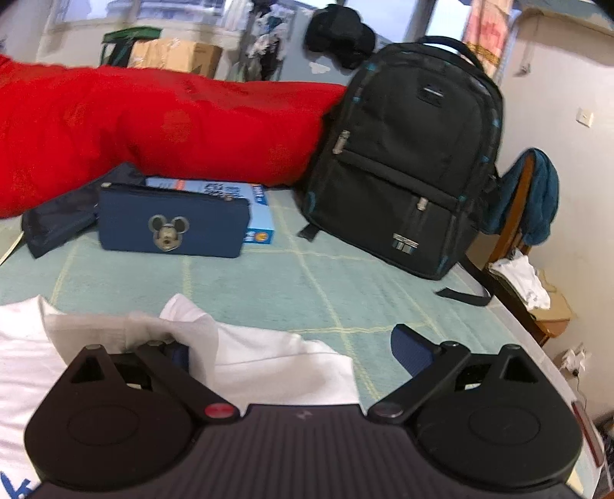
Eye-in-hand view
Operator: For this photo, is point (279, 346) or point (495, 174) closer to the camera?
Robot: Point (279, 346)
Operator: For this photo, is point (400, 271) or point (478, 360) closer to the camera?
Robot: Point (478, 360)
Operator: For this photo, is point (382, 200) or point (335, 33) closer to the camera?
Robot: Point (382, 200)
